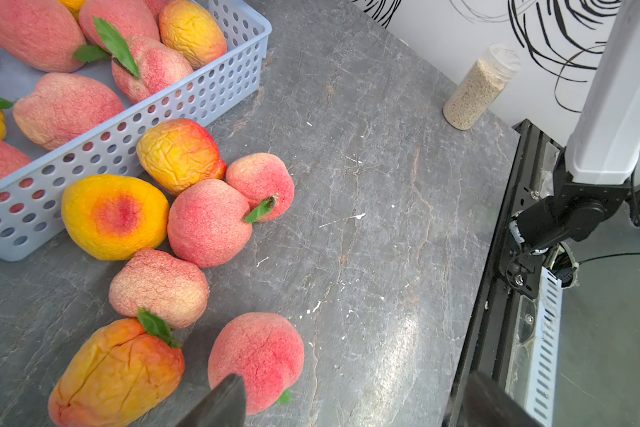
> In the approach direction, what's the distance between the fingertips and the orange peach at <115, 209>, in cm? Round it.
14
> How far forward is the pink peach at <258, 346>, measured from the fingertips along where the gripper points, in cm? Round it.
8
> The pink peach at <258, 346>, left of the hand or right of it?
left
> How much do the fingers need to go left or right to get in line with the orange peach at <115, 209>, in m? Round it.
left by 0.19
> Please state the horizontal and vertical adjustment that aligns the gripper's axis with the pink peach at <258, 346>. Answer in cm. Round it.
left by 7, then down by 7
